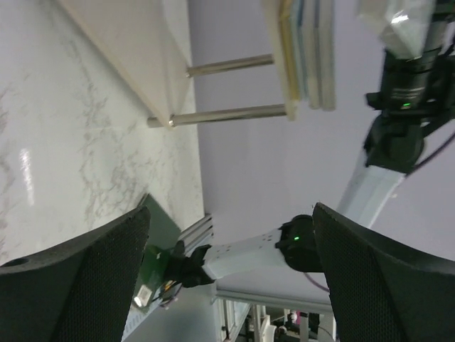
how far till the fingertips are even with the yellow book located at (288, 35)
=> 32.8 cm or so.
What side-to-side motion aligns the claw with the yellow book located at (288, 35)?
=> Best guess: 8.4 cm right.
